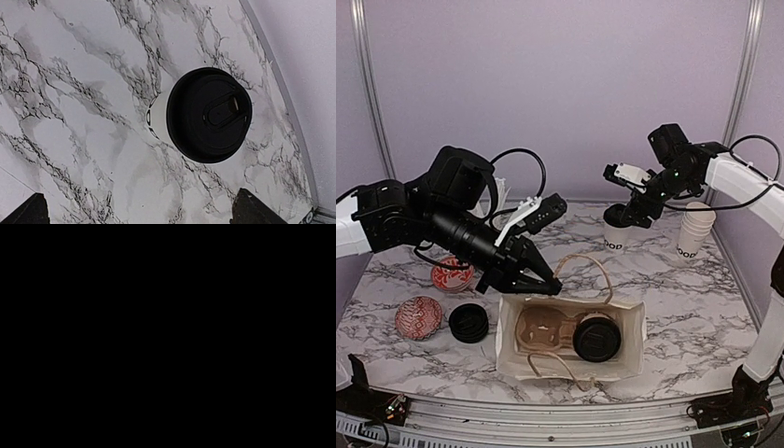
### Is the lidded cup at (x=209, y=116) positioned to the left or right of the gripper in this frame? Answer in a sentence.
To center on the lidded cup at (x=209, y=116), the arm must translate right.

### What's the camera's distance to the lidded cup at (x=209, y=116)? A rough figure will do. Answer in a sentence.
The camera depth at the lidded cup at (x=209, y=116) is 8 inches.

